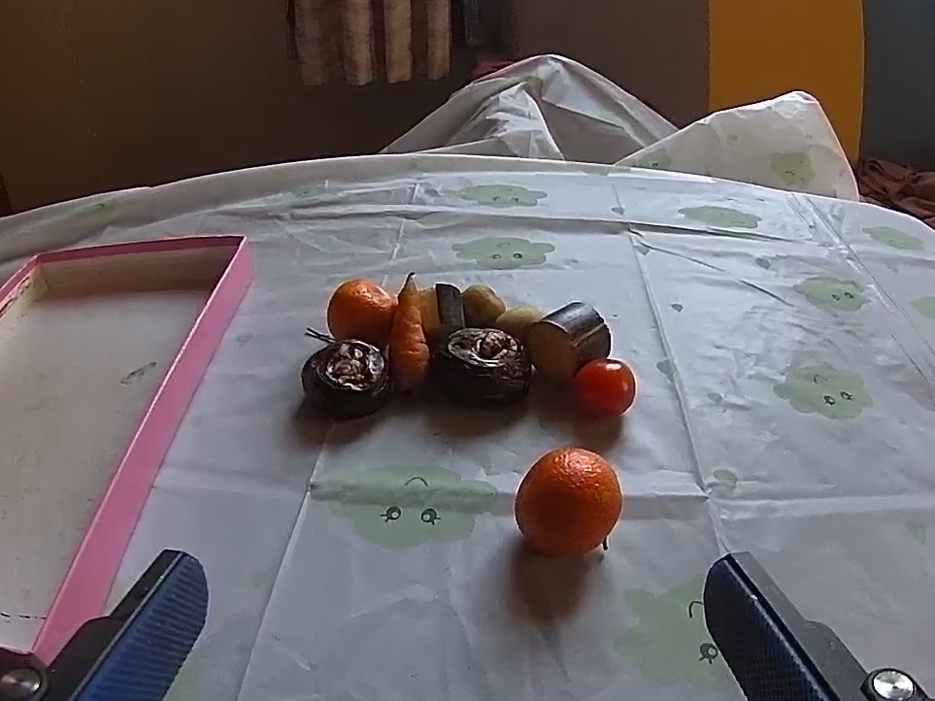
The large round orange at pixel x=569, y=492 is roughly 1.5 inches across.
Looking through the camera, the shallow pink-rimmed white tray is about 10.2 inches away.
